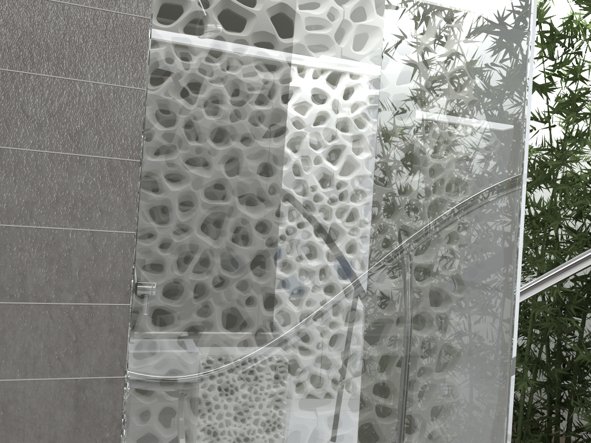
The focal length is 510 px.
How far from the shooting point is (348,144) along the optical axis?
1.08 meters

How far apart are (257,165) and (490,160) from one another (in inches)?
22.1

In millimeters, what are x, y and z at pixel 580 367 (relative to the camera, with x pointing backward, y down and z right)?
(-4128, 1180, 2302)

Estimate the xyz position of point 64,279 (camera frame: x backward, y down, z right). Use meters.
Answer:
(-0.91, 0.10, -0.41)

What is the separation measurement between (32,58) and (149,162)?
0.26 m

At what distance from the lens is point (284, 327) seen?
104cm

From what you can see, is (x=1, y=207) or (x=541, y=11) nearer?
(x=1, y=207)

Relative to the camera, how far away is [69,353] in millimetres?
914

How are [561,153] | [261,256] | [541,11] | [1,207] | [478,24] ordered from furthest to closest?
[541,11], [561,153], [478,24], [261,256], [1,207]

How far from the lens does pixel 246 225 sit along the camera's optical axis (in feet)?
3.33

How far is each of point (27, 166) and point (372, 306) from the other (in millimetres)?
723

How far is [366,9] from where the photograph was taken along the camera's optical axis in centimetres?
109

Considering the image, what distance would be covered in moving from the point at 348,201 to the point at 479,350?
0.48 m

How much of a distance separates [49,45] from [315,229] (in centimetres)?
60

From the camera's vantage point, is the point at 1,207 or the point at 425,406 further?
the point at 425,406

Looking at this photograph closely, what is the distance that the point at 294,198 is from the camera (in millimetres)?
1045

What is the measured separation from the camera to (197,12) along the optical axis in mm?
981

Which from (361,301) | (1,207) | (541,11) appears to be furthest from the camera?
(541,11)

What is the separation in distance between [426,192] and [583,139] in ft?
8.02

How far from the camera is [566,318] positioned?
11.1 ft

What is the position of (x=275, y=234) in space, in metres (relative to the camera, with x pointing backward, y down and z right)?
(-1.03, 0.03, -0.04)

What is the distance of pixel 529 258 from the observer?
3304 mm
